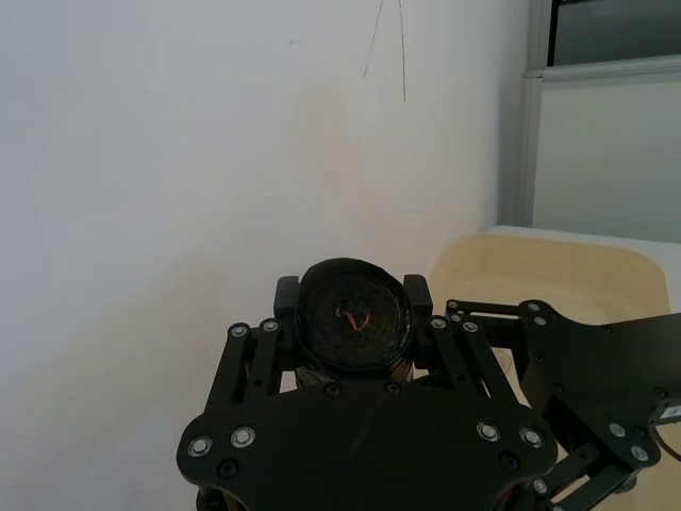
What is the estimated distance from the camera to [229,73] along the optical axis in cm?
20.6

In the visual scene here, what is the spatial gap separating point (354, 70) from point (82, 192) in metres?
0.220

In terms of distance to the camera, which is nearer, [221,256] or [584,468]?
[584,468]

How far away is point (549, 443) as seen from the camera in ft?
0.337

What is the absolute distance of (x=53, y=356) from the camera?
0.495ft

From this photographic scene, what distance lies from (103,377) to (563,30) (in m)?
1.205

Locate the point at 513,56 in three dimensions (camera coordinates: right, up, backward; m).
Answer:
(0.333, 0.383, -0.795)

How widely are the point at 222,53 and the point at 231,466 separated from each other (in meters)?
0.181

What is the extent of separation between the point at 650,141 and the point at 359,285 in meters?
0.869

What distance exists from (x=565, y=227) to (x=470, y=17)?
0.549m

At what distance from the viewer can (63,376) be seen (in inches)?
6.09

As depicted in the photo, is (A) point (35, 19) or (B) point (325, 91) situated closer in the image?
(A) point (35, 19)

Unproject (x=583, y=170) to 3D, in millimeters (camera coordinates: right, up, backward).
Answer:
(498, 176, -847)

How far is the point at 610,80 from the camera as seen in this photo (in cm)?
77.5

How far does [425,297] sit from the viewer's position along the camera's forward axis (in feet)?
0.555

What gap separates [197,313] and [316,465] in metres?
0.134

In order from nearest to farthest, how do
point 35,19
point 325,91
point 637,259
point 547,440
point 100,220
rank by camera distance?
point 547,440 < point 35,19 < point 100,220 < point 325,91 < point 637,259

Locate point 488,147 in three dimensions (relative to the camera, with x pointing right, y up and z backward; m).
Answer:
(0.257, 0.189, -0.719)

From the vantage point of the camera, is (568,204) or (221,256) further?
(568,204)

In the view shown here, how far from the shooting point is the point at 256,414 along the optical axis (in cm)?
11.2

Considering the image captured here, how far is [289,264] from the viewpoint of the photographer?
280 millimetres

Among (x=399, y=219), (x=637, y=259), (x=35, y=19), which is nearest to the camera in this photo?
(x=35, y=19)

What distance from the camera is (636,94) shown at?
0.763 metres
